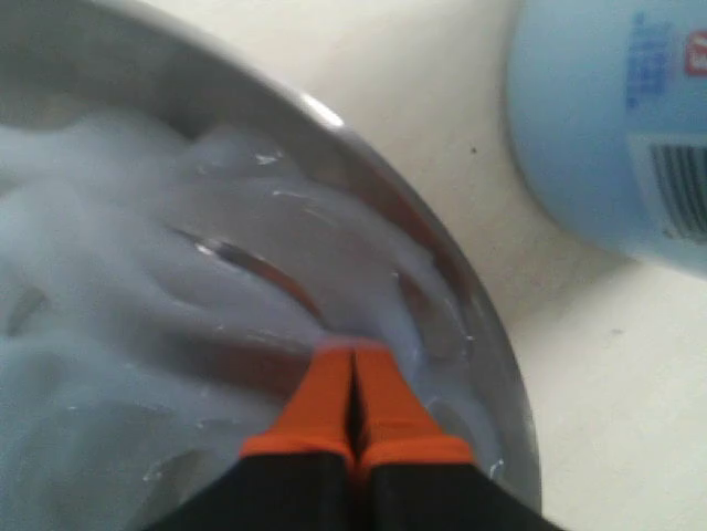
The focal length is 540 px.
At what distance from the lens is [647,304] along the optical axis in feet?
0.478

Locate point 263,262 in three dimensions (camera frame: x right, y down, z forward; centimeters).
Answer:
(-1.8, 0.5, 11.4)

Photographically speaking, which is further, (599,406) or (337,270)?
(599,406)

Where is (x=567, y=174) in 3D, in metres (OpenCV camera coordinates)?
(0.042, -0.013, 0.107)

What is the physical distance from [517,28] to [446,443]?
85mm

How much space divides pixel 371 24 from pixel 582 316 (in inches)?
3.51

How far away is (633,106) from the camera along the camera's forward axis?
8.6 centimetres

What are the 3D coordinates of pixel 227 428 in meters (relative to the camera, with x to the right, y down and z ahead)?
(-0.027, 0.041, 0.119)

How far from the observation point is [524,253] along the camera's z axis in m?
0.131

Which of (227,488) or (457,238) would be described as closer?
(227,488)

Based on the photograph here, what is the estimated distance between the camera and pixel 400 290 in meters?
0.122

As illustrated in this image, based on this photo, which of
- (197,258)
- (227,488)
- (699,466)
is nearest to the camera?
(227,488)

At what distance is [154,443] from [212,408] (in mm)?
14

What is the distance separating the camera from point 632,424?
154 mm

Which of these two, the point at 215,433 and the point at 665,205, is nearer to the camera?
the point at 665,205

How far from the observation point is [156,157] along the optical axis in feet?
0.342

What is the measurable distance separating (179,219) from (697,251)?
3.67 inches

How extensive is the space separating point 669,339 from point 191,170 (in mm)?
133

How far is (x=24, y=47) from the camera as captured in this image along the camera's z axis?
92mm

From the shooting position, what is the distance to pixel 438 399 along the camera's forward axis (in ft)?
0.425

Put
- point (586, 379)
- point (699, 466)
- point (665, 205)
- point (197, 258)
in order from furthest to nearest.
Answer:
1. point (699, 466)
2. point (586, 379)
3. point (197, 258)
4. point (665, 205)

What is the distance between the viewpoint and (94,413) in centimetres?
11.2

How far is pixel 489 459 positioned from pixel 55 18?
0.130 m
